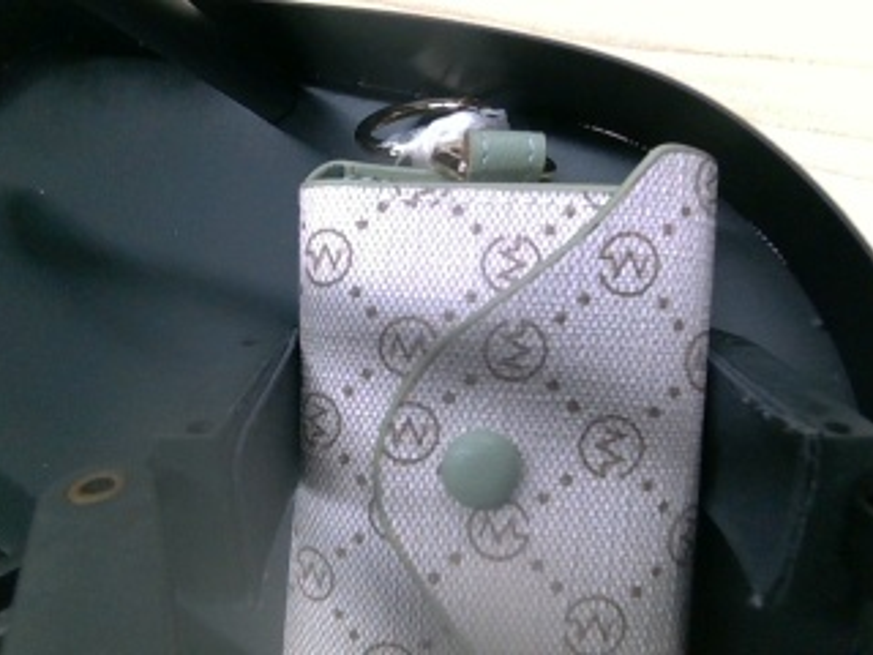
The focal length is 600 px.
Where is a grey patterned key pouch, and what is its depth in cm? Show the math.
Location: (508, 296)
Edges: (305, 392), (700, 407)
Apparent size = √((700 − 305)² + (407 − 392)²) = 395 px
Actual size ≈ 5.6 cm
Distance = focal length × actual size / apparent size = 600 × 5.6 / 395 = 8.5 cm
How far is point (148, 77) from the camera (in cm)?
16.7
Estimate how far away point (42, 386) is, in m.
0.17
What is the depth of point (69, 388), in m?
0.16
